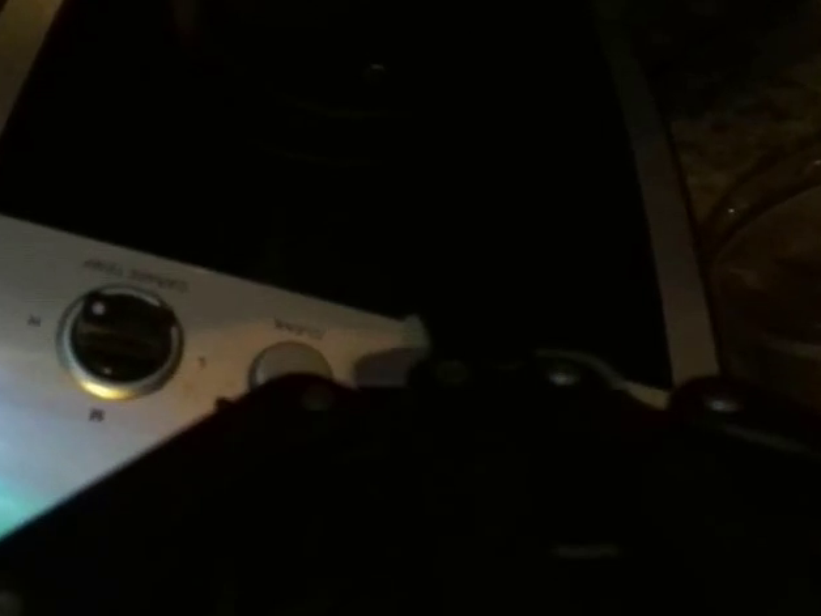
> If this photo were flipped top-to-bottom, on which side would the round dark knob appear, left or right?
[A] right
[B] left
[B] left
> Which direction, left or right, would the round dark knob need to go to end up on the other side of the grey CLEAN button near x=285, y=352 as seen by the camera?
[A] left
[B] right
[B] right
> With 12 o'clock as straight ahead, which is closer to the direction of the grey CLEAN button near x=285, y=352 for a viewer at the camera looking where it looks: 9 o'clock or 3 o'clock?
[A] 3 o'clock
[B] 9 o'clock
[B] 9 o'clock
